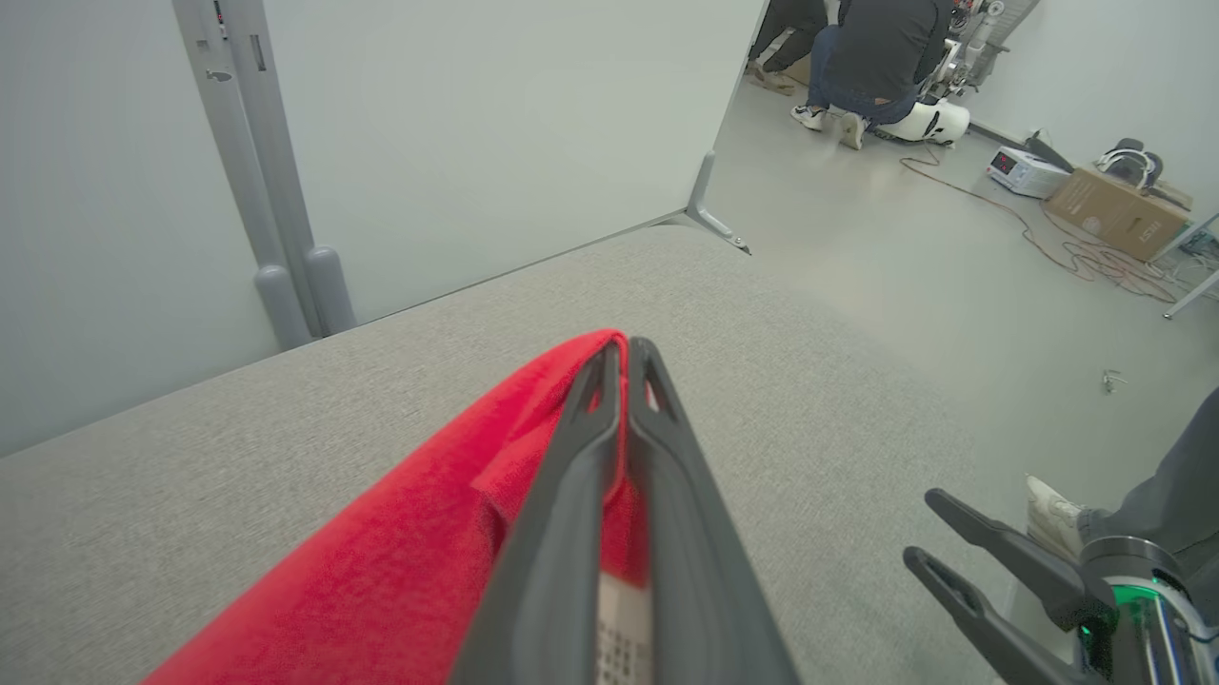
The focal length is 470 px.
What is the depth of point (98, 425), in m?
0.284
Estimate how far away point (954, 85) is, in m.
2.789
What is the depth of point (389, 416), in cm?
31.7
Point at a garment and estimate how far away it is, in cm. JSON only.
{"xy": [887, 55], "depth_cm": 208.3}
